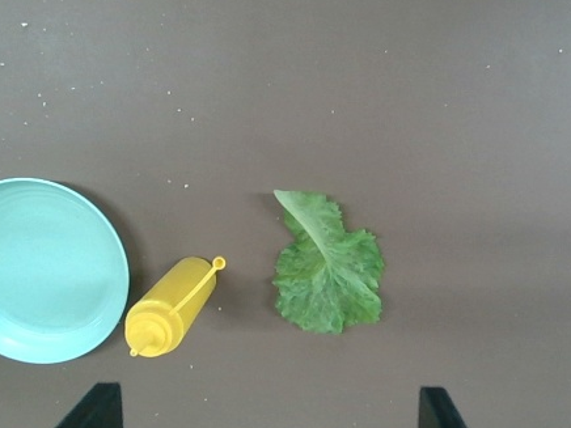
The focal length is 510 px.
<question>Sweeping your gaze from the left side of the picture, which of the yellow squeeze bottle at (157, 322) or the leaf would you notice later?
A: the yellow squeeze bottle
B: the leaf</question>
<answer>B</answer>
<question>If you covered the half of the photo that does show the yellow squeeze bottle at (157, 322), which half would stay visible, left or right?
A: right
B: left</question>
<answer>A</answer>
